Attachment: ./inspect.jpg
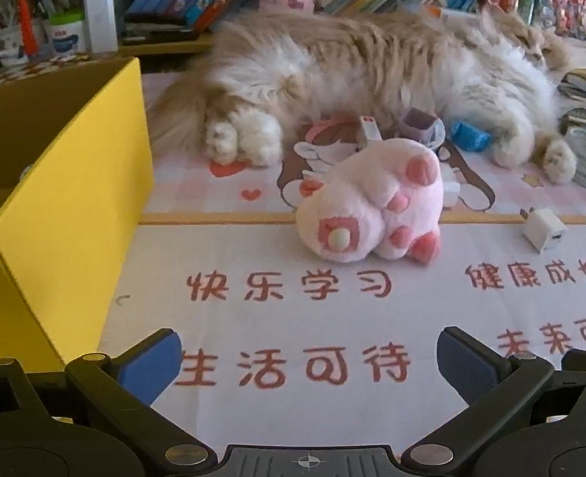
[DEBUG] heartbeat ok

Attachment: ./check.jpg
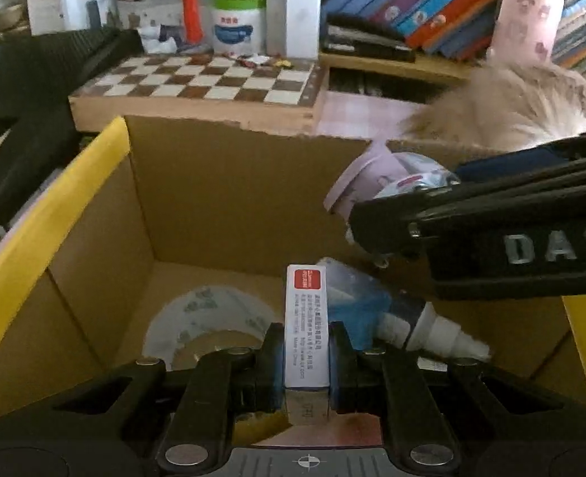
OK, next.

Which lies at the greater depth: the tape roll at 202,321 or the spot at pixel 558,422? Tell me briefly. The tape roll at 202,321, I'd say.
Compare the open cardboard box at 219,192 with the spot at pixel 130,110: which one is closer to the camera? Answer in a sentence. The open cardboard box at 219,192 is the nearer one.
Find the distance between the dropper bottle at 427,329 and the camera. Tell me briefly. Roughly 21.8 cm from the viewpoint.
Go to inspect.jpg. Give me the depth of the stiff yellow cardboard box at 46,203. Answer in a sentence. I'd estimate 16.9 cm.
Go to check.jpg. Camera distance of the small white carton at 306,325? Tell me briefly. 12.9 cm, roughly.
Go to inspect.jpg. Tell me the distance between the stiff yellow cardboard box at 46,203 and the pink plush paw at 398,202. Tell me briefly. 20.1 cm or so.
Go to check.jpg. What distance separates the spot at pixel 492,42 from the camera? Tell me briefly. Close to 45.7 cm.
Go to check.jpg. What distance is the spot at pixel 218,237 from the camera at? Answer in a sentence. I'd say 26.2 cm.
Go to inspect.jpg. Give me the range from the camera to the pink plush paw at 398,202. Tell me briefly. 25.8 cm.
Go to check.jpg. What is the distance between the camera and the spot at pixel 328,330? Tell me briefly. Somewhere near 12.8 cm.
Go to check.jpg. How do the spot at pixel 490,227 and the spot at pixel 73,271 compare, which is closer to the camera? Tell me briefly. The spot at pixel 490,227, I think.
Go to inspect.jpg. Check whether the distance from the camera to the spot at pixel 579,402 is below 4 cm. Nope
